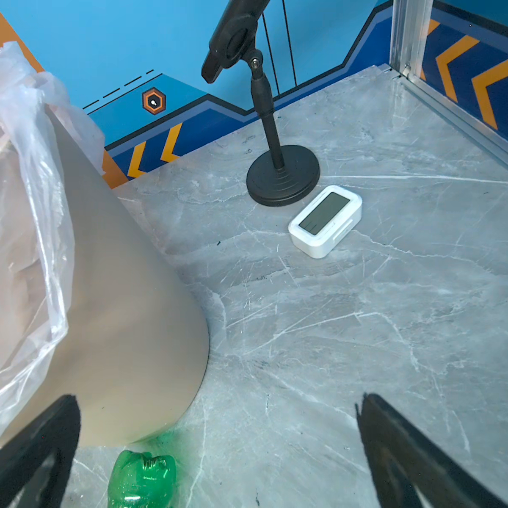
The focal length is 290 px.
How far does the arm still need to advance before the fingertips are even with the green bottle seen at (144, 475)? 0.084m
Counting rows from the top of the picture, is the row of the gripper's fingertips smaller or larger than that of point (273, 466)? smaller
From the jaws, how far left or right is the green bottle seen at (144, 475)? left 0.065m
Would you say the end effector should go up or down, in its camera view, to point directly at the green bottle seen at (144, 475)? down
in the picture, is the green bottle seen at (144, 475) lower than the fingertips yes
